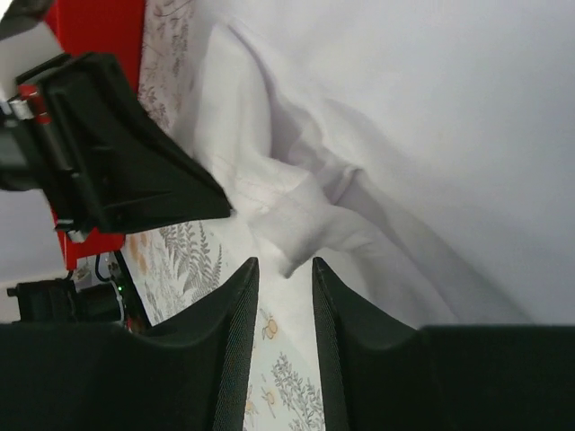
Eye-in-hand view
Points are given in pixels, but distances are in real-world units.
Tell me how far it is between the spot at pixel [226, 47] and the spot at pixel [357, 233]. 14.0 centimeters
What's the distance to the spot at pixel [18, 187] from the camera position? 21.4 centimeters
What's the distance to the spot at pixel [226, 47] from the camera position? 20.9 centimeters
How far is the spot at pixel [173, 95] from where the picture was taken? 32.1 centimeters
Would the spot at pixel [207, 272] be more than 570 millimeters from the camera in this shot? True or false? false
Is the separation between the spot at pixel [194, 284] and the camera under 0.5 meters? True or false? true
